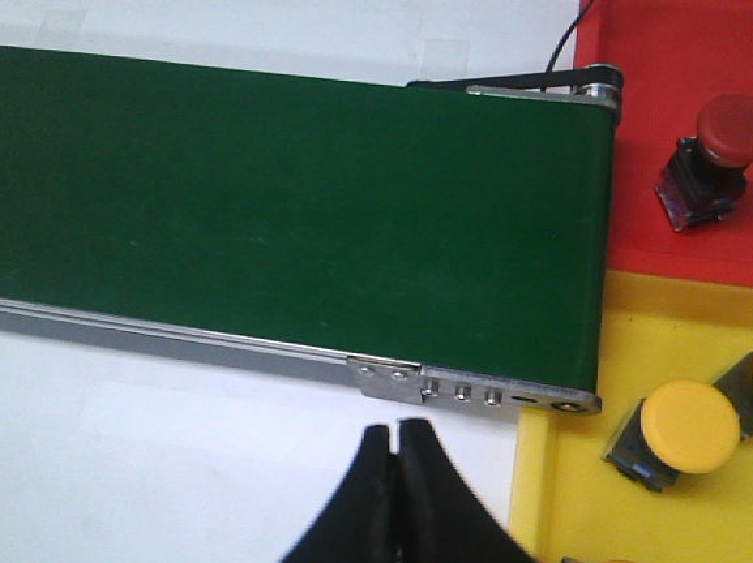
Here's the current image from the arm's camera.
1. I need to line up with the yellow tray at pixel column 726, row 534. How far sideways in m?
right: 0.158
2. gap between jaw tips and the red button at pixel column 737, row 124 in m?
0.281
3. Give the horizontal offset in the image from the fingertips to the red tray at pixel column 681, row 52. Give it in m.
right: 0.184
